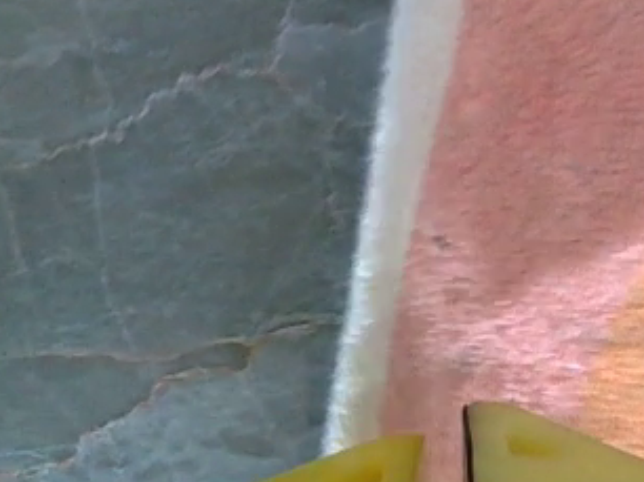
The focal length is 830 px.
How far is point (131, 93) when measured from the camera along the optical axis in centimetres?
9.4

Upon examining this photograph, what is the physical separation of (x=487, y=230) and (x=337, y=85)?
27 millimetres

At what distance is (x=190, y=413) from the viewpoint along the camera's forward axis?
114mm

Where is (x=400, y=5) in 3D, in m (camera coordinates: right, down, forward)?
(0.009, -0.026, 0.090)

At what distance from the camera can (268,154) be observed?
0.098m

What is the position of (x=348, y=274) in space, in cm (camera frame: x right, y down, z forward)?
(0.4, 0.4, 10.5)

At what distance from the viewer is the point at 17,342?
0.108 meters

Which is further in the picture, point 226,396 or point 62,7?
point 226,396

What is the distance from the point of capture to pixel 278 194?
0.329 ft

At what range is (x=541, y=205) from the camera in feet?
0.334

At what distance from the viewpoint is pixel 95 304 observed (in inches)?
4.17

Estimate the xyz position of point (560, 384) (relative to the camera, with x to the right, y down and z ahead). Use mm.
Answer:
(33, 20, 113)

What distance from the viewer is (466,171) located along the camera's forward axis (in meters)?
0.100

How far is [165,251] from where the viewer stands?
4.06 inches

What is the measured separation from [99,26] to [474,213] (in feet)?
0.159

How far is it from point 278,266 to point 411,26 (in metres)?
0.034

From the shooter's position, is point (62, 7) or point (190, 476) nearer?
point (62, 7)

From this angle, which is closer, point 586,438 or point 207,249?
point 586,438

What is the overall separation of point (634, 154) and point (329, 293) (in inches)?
1.66
